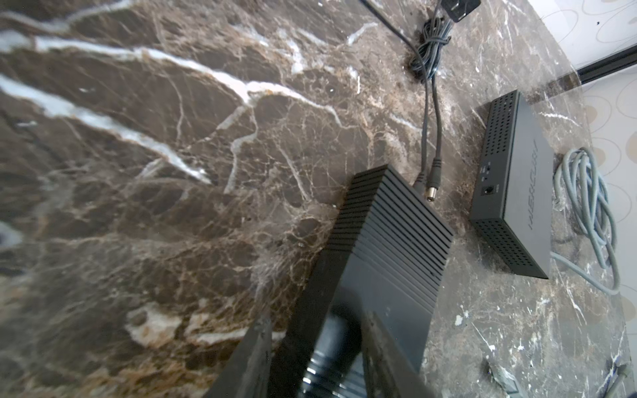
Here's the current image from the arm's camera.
From where this photo was taken, how far away is point column 415, row 336? Reply in plain English. -> Roughly 0.111 m.
From where this photo was taken, how far away is point column 491, row 360? Reply in plain English. -> Roughly 0.193 m.
From where this photo was taken, how far away is point column 341, row 43? Reply in plain English. -> Roughly 0.151 m.
From where this photo was taken, how far away is point column 534, row 385? Reply in plain English. -> Roughly 0.225 m.
